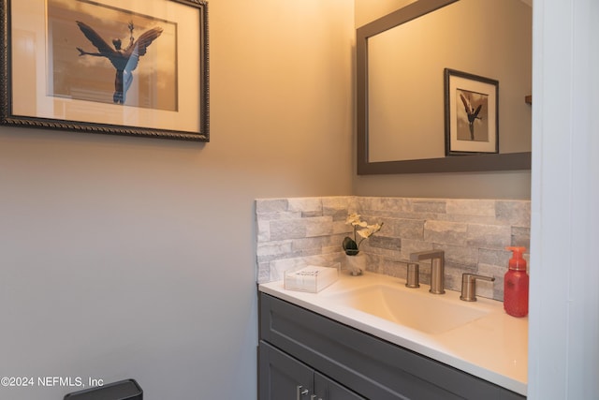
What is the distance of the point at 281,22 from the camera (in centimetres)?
163

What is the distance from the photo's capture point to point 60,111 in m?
1.16

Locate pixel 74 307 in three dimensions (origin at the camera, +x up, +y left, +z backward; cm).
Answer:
(-35, 73, -119)

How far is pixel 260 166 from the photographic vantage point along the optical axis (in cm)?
158

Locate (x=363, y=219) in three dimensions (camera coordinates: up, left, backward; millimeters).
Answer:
(-98, -321, -1842)

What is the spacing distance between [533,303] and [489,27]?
1086 mm

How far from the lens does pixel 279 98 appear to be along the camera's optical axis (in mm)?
1640

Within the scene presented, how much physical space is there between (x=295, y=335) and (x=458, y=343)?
2.03 feet

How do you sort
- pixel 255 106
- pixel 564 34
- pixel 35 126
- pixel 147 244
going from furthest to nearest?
pixel 255 106, pixel 147 244, pixel 35 126, pixel 564 34

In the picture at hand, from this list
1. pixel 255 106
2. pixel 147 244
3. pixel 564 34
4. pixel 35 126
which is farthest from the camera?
pixel 255 106

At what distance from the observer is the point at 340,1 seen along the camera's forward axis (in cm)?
182

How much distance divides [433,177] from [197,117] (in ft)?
3.26

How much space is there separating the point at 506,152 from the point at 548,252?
755mm

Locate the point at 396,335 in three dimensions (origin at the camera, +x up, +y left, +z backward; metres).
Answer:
(-0.37, -0.27, -1.01)

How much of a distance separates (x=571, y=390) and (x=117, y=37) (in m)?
1.54

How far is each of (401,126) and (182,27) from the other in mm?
1008

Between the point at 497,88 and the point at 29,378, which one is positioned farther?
the point at 497,88

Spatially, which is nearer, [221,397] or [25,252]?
[25,252]

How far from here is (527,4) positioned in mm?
1242

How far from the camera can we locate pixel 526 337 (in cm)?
102

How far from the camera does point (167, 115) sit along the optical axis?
4.43 feet

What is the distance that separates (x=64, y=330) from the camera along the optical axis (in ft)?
3.84
